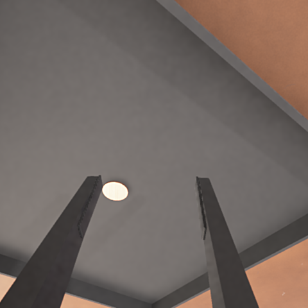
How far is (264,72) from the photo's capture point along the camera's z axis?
121 mm

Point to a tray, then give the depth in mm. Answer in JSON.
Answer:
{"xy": [137, 132], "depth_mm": 146}

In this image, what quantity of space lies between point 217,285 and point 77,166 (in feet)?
0.408

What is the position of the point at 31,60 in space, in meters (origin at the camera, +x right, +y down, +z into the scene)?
(-0.065, -0.049, 0.125)

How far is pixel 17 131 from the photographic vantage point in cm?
15.2

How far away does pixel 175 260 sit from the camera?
0.232 m

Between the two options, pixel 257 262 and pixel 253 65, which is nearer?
pixel 253 65

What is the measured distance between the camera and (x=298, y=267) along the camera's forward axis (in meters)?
0.231

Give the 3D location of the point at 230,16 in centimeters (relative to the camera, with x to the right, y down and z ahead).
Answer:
(3.7, -6.6, 10.7)

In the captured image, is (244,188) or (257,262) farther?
(257,262)

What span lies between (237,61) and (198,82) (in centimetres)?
2.6

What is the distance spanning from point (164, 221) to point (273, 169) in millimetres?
96

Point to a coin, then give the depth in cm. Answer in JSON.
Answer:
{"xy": [115, 190], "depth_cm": 17.5}

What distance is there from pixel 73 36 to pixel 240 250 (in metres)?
0.218

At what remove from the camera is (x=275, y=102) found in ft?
0.364

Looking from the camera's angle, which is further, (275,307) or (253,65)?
(275,307)

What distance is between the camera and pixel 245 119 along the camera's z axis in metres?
0.135

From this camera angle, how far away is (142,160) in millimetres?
158

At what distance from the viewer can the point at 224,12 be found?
0.107 m
